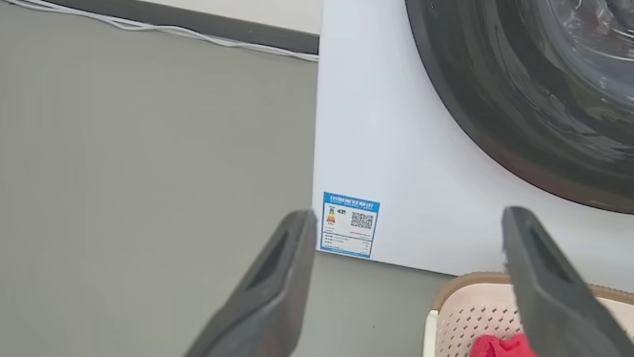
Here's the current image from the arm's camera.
| real distance the surface at (535, 189) to the surface at (126, 303) | 19.6 in |
| the surface at (139, 40) or the surface at (64, 157) farther away | the surface at (139, 40) |
| the surface at (55, 232) distance from lens | 27.2 in |
| front-most of the surface at (535, 189), the surface at (230, 65) | the surface at (535, 189) |
